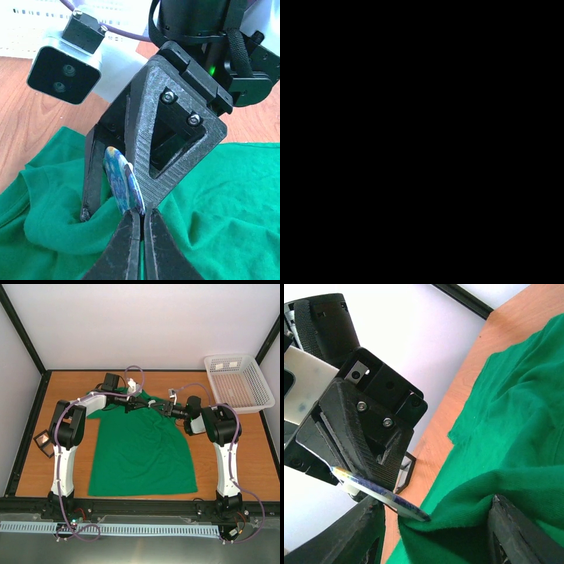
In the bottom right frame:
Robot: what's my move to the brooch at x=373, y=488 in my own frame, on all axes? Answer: About 24 millimeters left, 12 millimeters up and 6 millimeters back.
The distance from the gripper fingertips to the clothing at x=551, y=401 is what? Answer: I'd put it at 152 millimeters.
